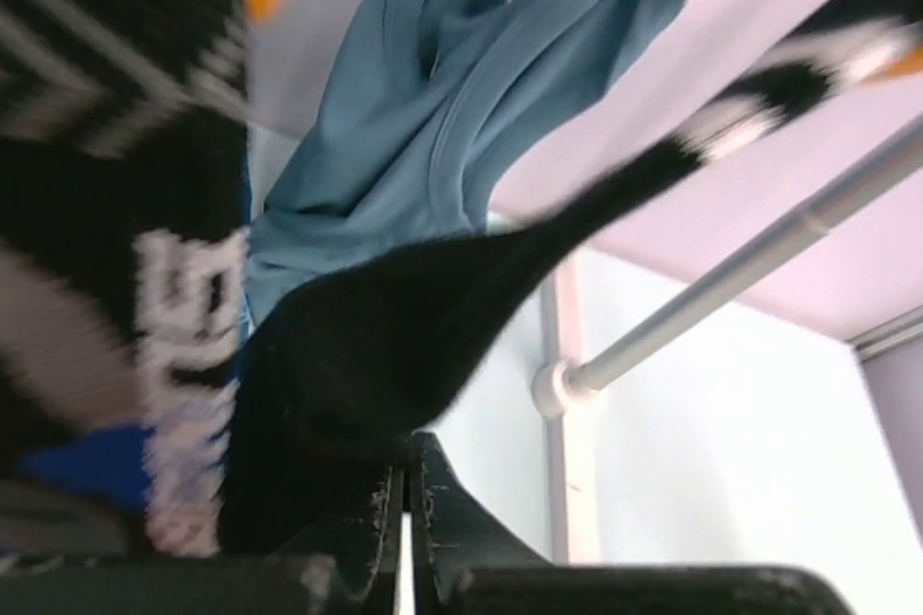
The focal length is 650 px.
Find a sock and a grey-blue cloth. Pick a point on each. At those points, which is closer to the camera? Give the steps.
Sock: pixel (406, 345), depth ≈ 13.2 cm
Grey-blue cloth: pixel (454, 75), depth ≈ 32.2 cm
Compare the depths: 13.2 < 32.2
Closer to the camera: sock
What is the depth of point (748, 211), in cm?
63.6
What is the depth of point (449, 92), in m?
0.329
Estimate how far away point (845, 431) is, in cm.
74.6
